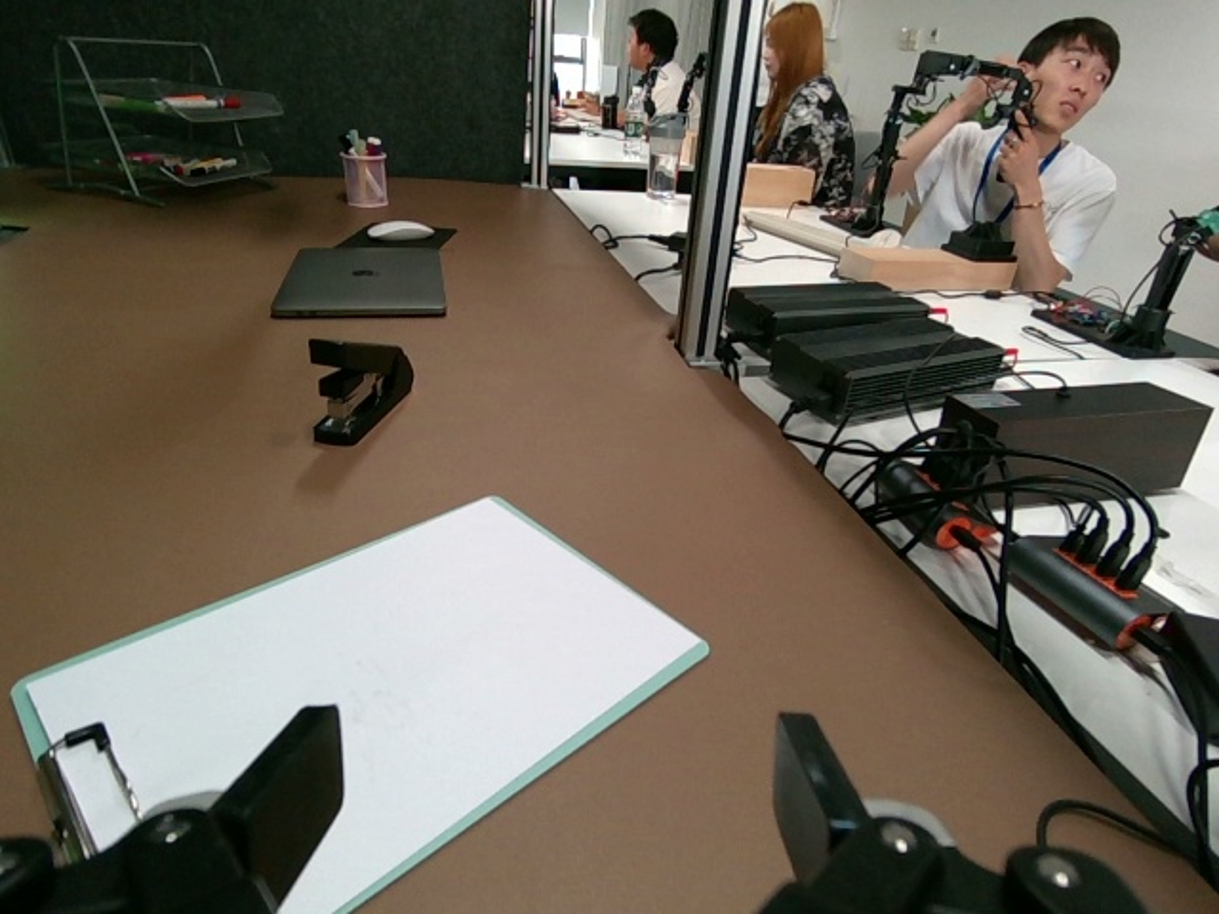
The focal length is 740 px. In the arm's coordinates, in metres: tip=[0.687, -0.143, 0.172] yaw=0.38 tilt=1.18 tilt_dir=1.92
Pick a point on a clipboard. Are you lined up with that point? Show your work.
Clipboard: at (463, 636)
Spot straight below the gripper: below the image
Gap right in the image ≈ -0.064 m
Gap up in the image ≈ 0.216 m
Image right, in the arm's axes = (cos(yaw), sin(yaw)) = (cos(0.38), sin(0.38)) = (0.929, 0.371)
Image up, in the arm's axes = (-sin(yaw), cos(yaw)) = (-0.371, 0.929)
Move = gap right · image right + gap up · image up = -0.064 · (0.929, 0.371) + 0.216 · (-0.371, 0.929) = (-0.140, 0.177) m
Target = tip + move = (0.687, -0.143) + (-0.140, 0.177) = (0.547, 0.034) m
Distance to move = √((-0.140)² + 0.177²) = 0.226 m
Lined up (within 0.02 m)? 0.226 ≥ 0.02, so no
